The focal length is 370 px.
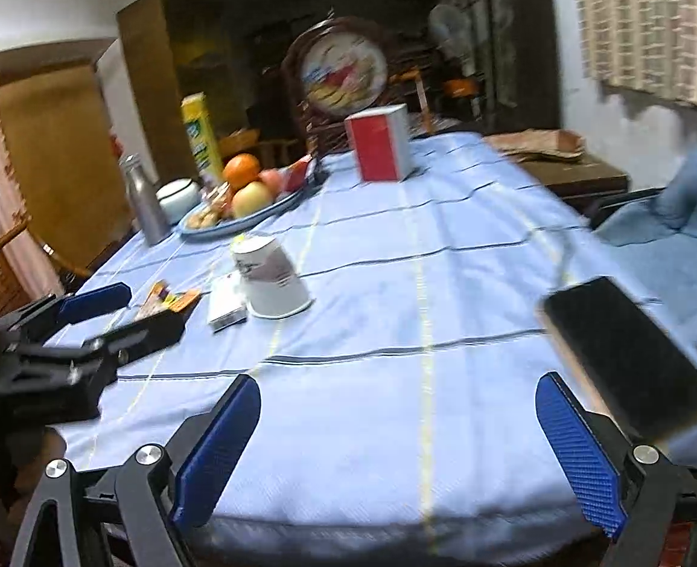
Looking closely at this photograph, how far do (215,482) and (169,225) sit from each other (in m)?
0.842

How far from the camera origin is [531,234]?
0.410 m

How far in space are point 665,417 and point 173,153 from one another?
2.903m

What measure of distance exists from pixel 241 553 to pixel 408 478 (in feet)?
0.453

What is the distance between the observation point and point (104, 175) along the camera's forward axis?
7.221 ft

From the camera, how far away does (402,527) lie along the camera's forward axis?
0.610 feet

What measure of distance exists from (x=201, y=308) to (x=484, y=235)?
1.263ft

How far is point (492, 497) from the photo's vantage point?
0.182 metres

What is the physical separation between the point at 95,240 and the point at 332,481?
2.585 m

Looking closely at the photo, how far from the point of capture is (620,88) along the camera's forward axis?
100.7 centimetres

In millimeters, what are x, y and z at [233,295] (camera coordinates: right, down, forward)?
(-140, 15, 435)

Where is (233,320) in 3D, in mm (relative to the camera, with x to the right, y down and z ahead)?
(-134, 43, 417)

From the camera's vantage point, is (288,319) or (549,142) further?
(549,142)

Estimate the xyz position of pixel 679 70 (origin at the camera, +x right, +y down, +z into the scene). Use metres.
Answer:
(0.818, -0.553, 0.535)

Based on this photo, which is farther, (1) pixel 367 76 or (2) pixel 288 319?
(1) pixel 367 76

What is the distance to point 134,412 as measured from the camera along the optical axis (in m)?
0.325

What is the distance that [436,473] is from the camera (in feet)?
0.677

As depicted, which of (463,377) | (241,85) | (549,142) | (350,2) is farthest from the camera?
(350,2)

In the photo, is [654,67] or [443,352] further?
[654,67]

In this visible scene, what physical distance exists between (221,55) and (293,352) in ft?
11.588

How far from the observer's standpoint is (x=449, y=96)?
3.033m

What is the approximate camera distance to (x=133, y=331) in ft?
0.494

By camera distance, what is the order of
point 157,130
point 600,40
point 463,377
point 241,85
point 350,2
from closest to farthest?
point 463,377
point 600,40
point 157,130
point 241,85
point 350,2
